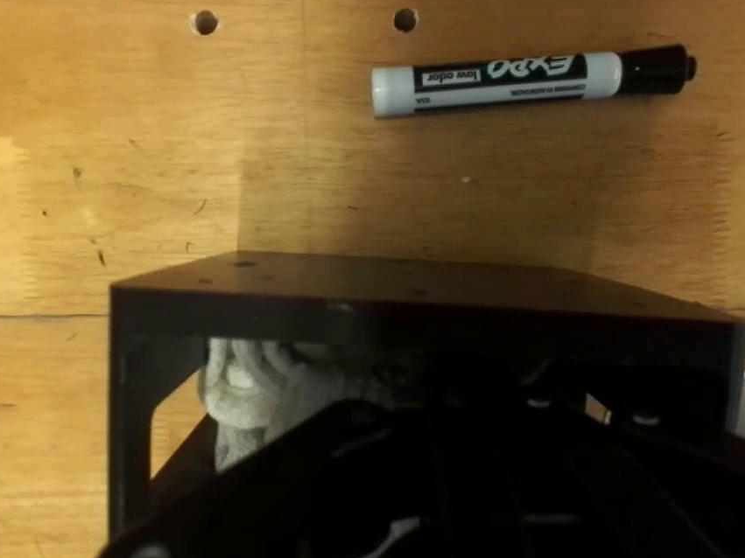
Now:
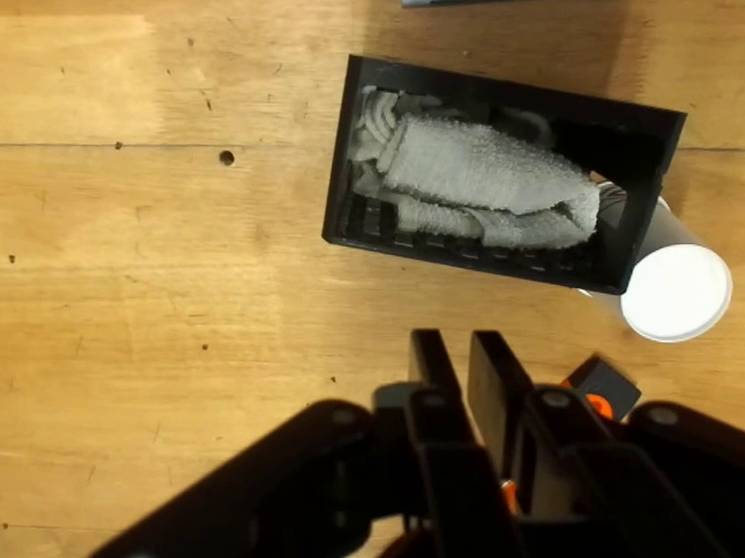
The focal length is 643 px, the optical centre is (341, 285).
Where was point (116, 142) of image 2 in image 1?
out of view
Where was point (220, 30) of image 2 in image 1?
[118, 155]
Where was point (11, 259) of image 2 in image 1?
out of view
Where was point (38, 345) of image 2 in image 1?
out of view
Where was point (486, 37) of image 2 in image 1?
[495, 158]
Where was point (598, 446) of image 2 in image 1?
on the gripper
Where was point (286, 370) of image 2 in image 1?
out of view
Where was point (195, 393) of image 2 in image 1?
out of view
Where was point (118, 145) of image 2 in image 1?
out of view
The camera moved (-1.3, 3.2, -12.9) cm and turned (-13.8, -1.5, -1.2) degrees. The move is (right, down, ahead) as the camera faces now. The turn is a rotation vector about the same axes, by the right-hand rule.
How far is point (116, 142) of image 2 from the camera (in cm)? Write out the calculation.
Match in image 1: out of view, so can't triangulate
Estimated depth ≈ 40.4 cm
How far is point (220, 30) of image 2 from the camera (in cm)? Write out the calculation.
Match in image 1: (118, 155)
Lens distortion: small
With the camera's turn undone = (118, 155) rotated by (13.8, 1.5, 1.2) degrees = (124, -21)
Parallax in x = 124 - 220 = -96 px
Pixels from centre = 124 - 341 = -217 px
Depth = (focal length · move right - pixels from centre · move ahead) / parallax = (643 · (-1.3) - (-217) · (-12.9)) / (-96) = (-835.9 - 2799.3) / (-96) = -3635.2 / (-96) = 37.9 cm
